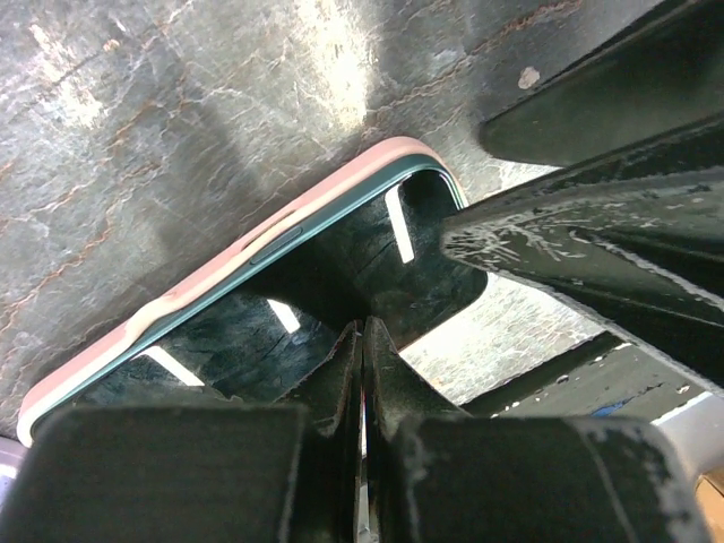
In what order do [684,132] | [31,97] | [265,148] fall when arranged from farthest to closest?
[265,148], [31,97], [684,132]

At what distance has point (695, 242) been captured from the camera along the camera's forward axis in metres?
0.08

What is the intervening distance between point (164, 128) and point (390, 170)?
0.190 ft

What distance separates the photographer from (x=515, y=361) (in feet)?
0.73

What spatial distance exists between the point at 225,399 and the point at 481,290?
101 mm

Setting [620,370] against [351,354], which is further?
[620,370]

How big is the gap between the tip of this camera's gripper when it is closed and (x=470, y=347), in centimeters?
7.2

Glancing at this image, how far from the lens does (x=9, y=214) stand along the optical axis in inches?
4.23

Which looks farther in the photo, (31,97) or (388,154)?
(388,154)

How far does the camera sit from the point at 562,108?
119mm

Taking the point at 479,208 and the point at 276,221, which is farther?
the point at 276,221

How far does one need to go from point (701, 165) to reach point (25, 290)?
0.15 meters

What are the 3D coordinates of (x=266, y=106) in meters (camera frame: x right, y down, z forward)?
(-0.026, -0.043, 0.114)

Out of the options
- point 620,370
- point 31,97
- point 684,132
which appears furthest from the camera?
point 620,370

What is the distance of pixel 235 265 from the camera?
0.12 m

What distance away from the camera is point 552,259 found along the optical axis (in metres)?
0.10

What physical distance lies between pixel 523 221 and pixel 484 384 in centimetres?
14.6

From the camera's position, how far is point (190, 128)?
111 mm

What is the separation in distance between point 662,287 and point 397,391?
0.06 m

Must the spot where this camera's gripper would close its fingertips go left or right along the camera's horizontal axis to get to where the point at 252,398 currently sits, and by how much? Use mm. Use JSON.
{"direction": "left", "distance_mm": 41}

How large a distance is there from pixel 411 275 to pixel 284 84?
6.9cm

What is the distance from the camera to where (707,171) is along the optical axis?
66mm

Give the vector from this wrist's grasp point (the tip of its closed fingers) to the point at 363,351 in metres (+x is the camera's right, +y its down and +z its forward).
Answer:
(0.001, 0.002, -0.034)

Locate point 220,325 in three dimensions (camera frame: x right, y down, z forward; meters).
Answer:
(-0.045, 0.016, 0.134)

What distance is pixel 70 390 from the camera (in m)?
0.13

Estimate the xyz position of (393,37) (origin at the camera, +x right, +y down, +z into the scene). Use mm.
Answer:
(7, -61, 115)

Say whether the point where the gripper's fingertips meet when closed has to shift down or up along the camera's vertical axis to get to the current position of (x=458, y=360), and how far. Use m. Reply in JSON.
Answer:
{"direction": "down", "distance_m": 0.021}
